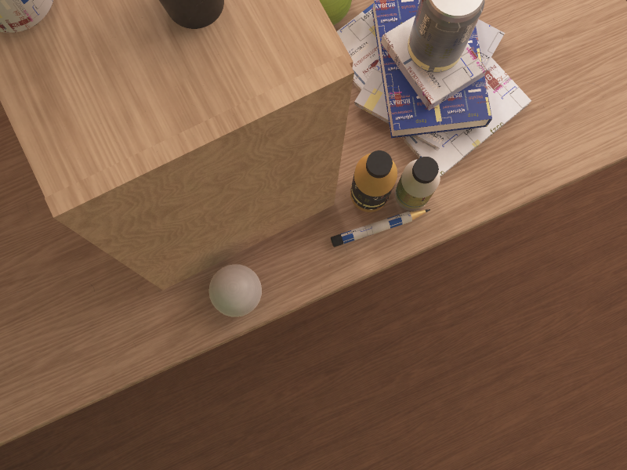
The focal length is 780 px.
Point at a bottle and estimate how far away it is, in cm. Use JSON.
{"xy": [418, 183], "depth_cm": 94.3}
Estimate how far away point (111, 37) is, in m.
0.607
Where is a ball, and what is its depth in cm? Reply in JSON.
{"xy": [235, 291], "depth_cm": 95.7}
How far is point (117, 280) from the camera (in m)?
1.025
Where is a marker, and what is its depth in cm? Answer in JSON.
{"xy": [375, 227], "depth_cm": 102.7}
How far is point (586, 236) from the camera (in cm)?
180.1
